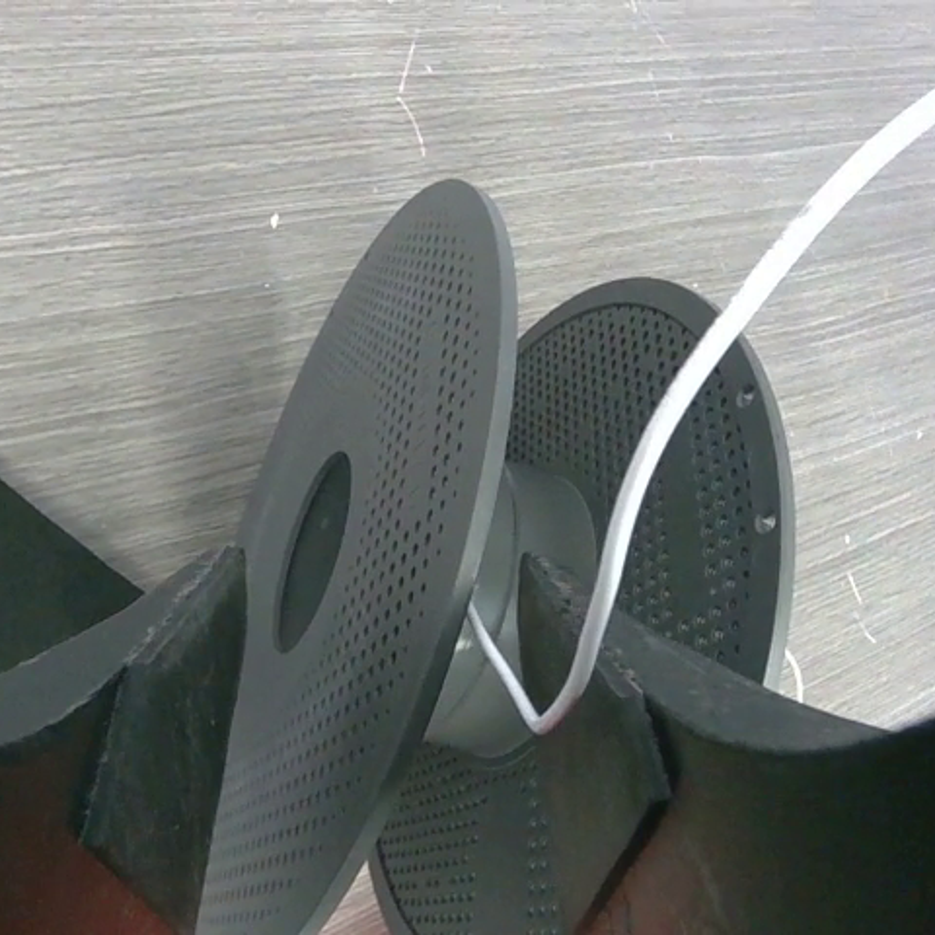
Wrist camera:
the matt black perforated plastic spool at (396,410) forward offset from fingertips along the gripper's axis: 0.036 meters
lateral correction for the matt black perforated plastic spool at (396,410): right 0.003 meters
